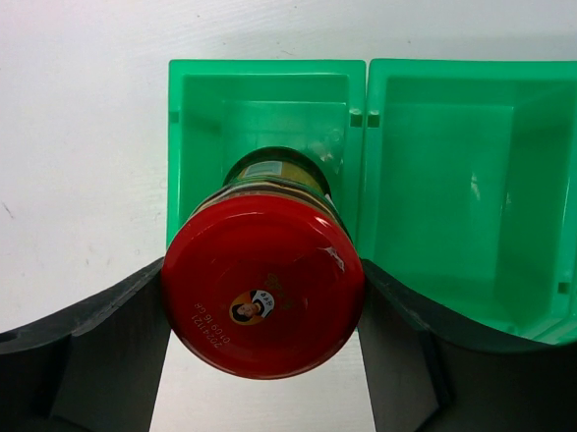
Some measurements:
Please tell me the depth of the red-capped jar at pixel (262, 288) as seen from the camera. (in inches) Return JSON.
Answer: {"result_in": 4.6}
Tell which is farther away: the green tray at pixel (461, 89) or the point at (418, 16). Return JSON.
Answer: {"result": "point at (418, 16)"}
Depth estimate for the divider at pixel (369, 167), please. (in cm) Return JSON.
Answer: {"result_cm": 22.5}
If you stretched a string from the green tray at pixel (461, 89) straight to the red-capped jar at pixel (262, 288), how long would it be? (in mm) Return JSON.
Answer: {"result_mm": 196}
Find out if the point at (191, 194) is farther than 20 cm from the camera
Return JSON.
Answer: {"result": true}
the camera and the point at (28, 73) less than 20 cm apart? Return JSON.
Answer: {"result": false}
